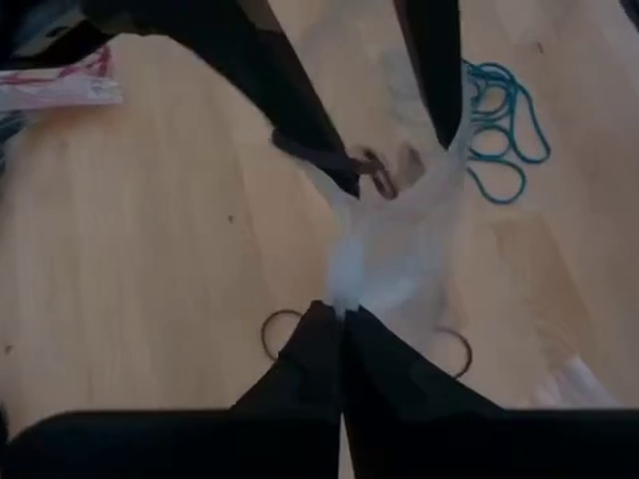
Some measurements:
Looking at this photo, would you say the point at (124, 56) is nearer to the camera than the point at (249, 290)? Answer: No.
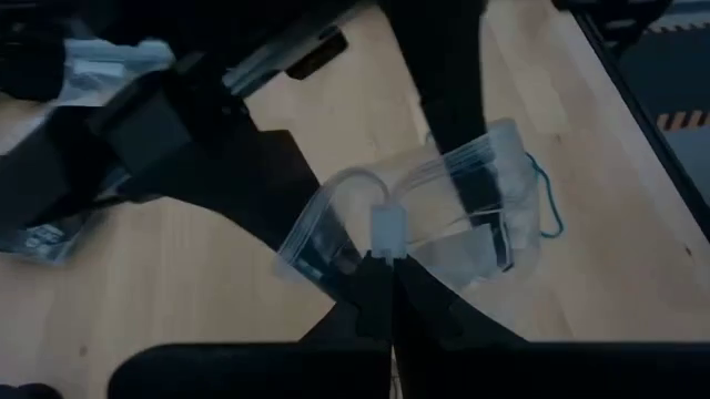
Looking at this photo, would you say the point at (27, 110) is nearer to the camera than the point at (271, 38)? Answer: No.
